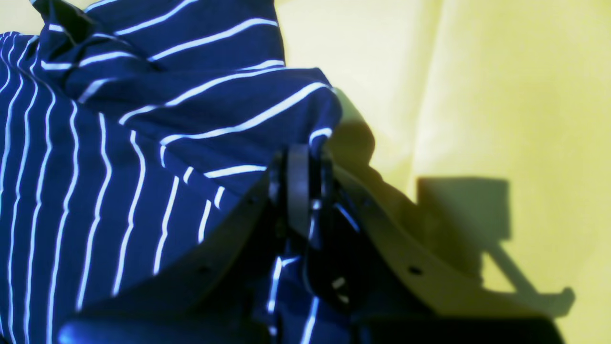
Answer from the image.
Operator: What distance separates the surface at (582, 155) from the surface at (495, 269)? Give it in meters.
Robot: The surface at (582, 155) and the surface at (495, 269) sit about 0.077 m from each other.
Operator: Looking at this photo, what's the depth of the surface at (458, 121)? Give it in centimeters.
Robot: From the lens, the surface at (458, 121) is about 15.2 cm away.
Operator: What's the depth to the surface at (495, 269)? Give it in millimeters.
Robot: The surface at (495, 269) appears at a camera distance of 141 mm.
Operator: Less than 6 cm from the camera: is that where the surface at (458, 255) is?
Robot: no
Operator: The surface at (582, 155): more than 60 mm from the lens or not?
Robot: yes
